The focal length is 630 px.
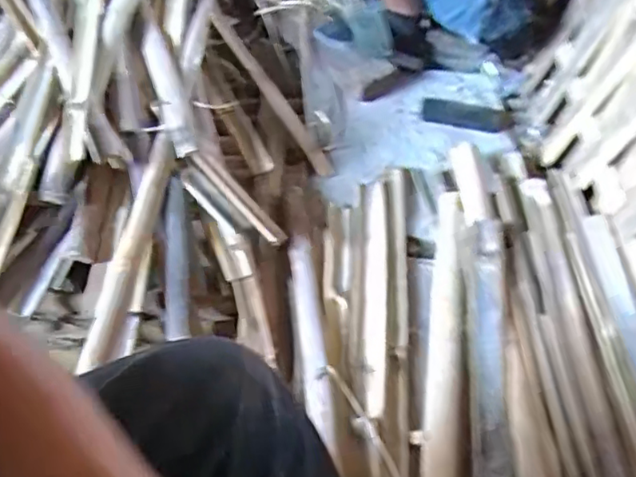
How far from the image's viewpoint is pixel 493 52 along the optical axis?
60.19 inches

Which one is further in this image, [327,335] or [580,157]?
[580,157]

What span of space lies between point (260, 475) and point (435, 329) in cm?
59.8

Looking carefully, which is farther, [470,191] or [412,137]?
[412,137]

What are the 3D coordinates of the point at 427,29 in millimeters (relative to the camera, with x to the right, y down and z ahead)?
(257, -495, 1526)

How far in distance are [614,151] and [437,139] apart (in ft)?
1.15

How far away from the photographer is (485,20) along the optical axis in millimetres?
1411

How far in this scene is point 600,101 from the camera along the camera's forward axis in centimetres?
121.9

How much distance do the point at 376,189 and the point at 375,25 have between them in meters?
0.44

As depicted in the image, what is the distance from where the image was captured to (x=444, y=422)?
89.6 centimetres

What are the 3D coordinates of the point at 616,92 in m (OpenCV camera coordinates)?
(0.531, -0.261, 1.182)

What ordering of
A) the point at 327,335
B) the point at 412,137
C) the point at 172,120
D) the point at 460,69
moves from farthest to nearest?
the point at 460,69
the point at 412,137
the point at 172,120
the point at 327,335

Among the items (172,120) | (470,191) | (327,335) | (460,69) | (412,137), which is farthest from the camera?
(460,69)

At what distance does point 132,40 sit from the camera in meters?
1.36

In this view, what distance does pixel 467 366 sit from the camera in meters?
0.94

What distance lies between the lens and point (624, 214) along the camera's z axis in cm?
105.7

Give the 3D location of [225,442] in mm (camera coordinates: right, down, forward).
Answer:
(-63, 139, 421)

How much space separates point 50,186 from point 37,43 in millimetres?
441

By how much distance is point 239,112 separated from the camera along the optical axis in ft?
4.16

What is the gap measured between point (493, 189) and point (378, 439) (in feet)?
1.74

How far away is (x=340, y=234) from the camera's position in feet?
3.62

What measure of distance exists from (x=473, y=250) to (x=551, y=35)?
0.71 meters
